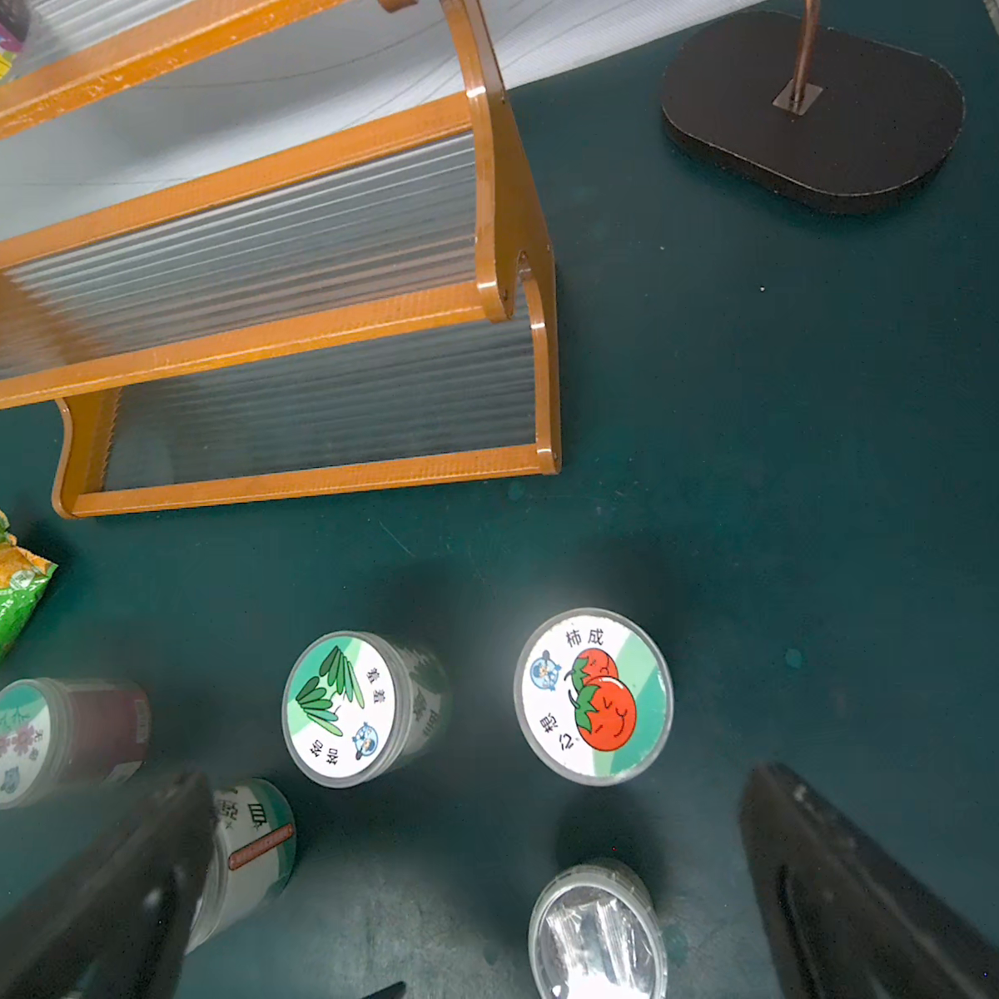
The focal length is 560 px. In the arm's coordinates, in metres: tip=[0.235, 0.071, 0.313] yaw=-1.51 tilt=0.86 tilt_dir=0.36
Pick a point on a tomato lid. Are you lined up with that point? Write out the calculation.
Tomato lid: at (595, 696)
Spot straight below the gripper: (607, 738)
Offset right in the picture: about -0.005 m
Offset up in the picture: about 0.019 m
Picture right, in the arm's axes = (cos(yaw), sin(yaw)) = (cos(-1.51), sin(-1.51)) = (0.061, -0.998)
Picture up, in the arm's axes = (-sin(yaw), cos(yaw)) = (0.998, 0.061)
Move = offset right * picture right + offset up * picture up = -0.005 * (0.061, -0.998) + 0.019 * (0.998, 0.061) = (0.019, 0.006) m
Target = tip + move = (0.235, 0.071) + (0.019, 0.006) = (0.254, 0.077) m
Length of the move = sqrt(0.019^2 + 0.006^2) = 0.01992 m
Lined up (within 0.02 m)? 0.01992 < 0.02, so yes
